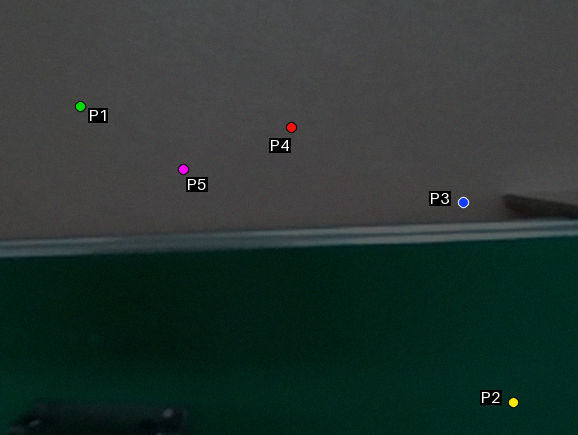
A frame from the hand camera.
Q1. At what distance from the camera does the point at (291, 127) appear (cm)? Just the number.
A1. 22.7

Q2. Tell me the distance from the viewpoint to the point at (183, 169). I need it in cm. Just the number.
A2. 22.7

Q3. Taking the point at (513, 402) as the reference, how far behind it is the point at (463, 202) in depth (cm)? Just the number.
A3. 6.7

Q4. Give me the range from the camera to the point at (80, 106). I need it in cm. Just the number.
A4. 22.4

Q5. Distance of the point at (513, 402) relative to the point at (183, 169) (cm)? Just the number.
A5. 11.0

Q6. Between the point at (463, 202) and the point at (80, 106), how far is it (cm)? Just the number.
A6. 10.9

